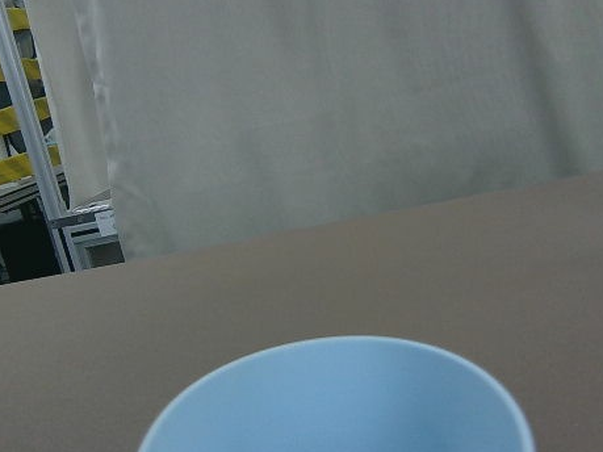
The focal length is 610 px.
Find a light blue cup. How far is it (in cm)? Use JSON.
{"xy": [342, 427], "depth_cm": 18.7}
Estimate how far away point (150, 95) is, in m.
1.160
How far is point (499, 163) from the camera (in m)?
1.124
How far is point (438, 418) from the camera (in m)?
0.174
